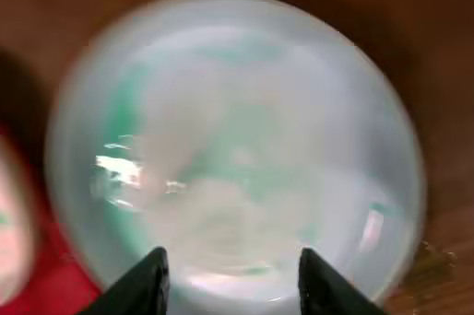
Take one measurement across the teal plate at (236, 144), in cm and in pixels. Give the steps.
Physical size: about 21.8 cm
Opposite edges: (46, 155), (420, 155)
Size in the image = 420 - 46 = 374 px
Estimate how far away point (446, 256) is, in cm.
14.4
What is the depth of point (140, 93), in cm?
16.5
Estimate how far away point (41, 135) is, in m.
0.195
